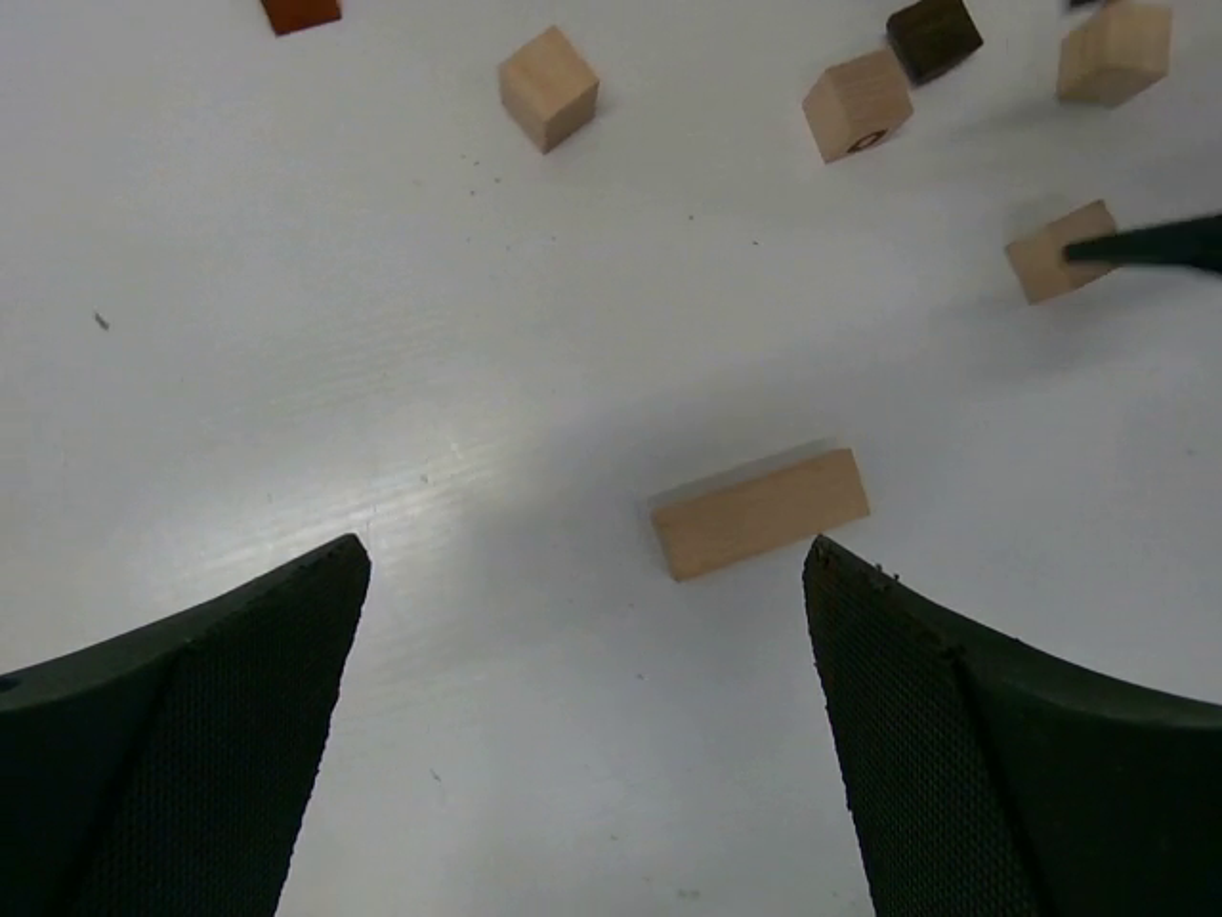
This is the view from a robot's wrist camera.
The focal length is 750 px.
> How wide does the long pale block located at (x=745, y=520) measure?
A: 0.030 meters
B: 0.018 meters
A: 0.030 meters
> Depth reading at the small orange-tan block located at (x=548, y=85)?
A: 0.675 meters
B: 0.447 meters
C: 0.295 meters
C: 0.295 meters
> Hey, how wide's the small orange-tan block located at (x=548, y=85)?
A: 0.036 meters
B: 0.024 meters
A: 0.036 meters
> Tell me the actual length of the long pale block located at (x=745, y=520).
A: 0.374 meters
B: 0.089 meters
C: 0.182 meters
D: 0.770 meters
B: 0.089 meters
